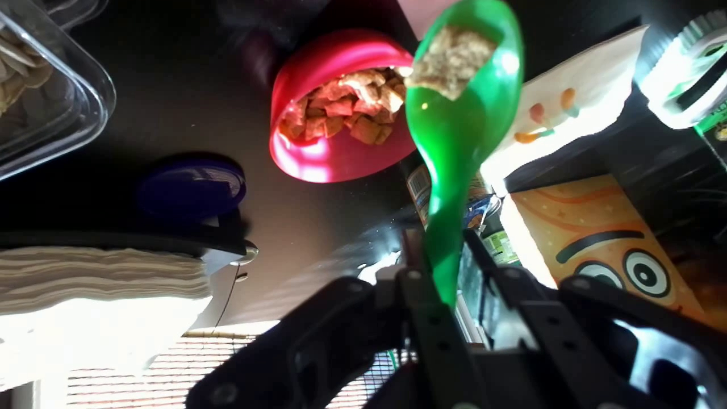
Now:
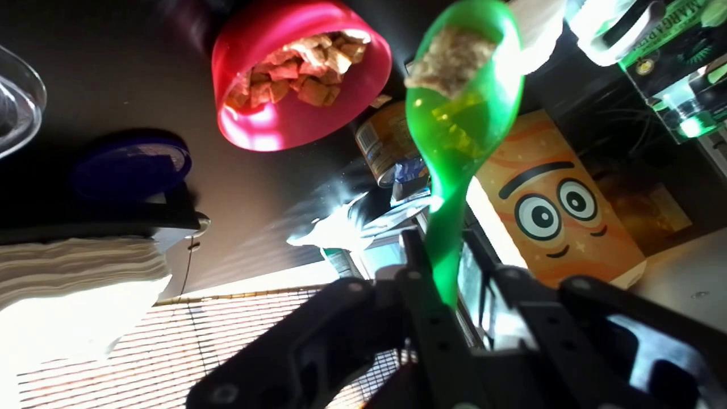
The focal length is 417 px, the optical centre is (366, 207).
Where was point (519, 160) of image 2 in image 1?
[581, 224]
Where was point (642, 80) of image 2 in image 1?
[721, 146]
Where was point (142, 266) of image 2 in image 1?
[187, 284]
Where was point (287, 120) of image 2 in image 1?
[338, 155]
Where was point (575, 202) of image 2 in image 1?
[643, 275]
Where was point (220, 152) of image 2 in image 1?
[274, 184]
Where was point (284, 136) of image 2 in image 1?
[333, 170]
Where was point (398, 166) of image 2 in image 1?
hidden
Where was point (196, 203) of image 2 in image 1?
[247, 232]
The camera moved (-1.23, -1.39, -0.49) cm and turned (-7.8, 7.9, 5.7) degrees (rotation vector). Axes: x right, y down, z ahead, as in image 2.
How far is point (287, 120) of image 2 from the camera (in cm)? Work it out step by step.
Same point in image 1: (338, 155)
Lens distortion: small
With the camera's turn undone = (338, 155) rotated by (7.8, -7.9, -5.7) degrees = (270, 100)
Shift in y = 100 - 120 = -20 px
Pixels from centre = 100 - 207 = -107 px
Depth = (focal length · move down - pixels from centre · move ahead) / shift = (417 · (-1.39) - (-107) · (-0.49)) / (-20) = (-579.63 - 52.43) / (-20) = -632.06 / (-20) = 31.6 cm
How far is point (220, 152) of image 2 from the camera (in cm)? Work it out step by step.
Same point in image 1: (274, 184)
Lens distortion: small
With the camera's turn undone = (274, 184) rotated by (7.8, -7.9, -5.7) degrees = (204, 137)
Shift in x = 204 - 220 = -16 px
Pixels from centre = 204 - 366 = -162 px
Depth = (focal length · move right - pixels from centre · move ahead) / shift = (417 · (-1.23) - (-162) · (-0.49)) / (-16) = (-512.91 - 79.38) / (-16) = -592.29 / (-16) = 37.0 cm
